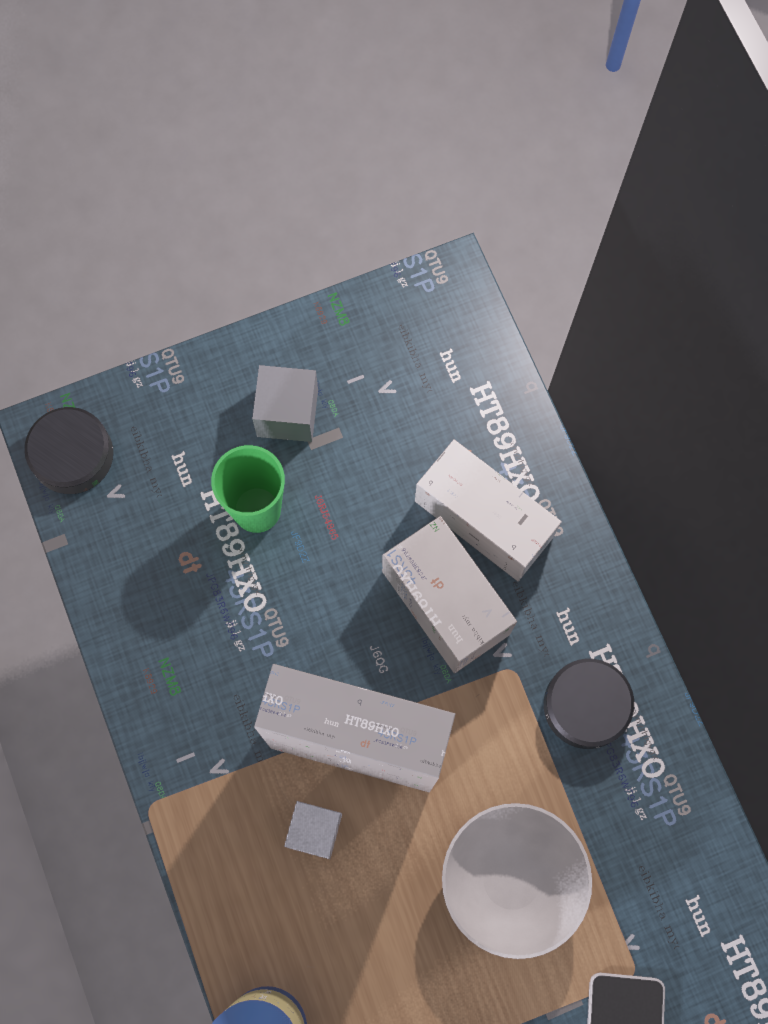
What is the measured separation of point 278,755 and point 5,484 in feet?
3.772

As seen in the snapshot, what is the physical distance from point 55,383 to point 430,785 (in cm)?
135.9

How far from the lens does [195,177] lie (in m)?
2.472

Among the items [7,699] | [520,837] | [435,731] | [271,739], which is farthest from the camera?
[7,699]

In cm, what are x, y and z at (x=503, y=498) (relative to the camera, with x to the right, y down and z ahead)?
(11.7, -1.3, 134.6)

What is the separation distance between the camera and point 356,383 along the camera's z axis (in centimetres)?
144.6

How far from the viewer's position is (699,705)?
6.762ft

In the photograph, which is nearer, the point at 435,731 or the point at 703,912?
the point at 435,731

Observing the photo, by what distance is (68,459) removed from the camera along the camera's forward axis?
1385 millimetres

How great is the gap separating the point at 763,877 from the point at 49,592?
1.341 metres

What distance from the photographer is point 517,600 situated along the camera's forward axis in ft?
4.552

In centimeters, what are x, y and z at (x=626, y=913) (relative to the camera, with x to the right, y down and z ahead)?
(23.1, 38.2, 131.0)

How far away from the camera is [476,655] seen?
134.6 centimetres

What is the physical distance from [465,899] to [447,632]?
9.89 inches

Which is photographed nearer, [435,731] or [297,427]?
[435,731]

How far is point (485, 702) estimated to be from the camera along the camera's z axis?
1.360 meters

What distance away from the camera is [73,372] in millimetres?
2374
